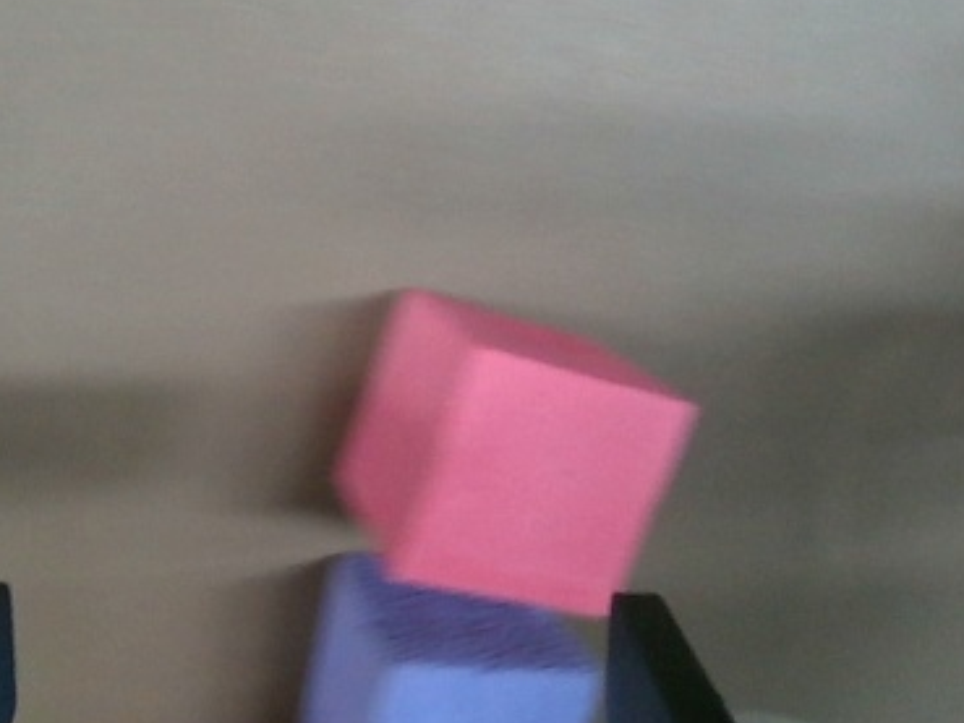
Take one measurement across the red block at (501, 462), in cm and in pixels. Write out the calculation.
Actual size ≈ 8.3 cm
Edge pixels: (355, 414), (652, 513)
Size in the image = √((652 − 355)² + (513 − 414)²) = 313 px
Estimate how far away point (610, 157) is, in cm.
28.8
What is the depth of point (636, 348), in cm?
30.4
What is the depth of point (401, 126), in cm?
27.2
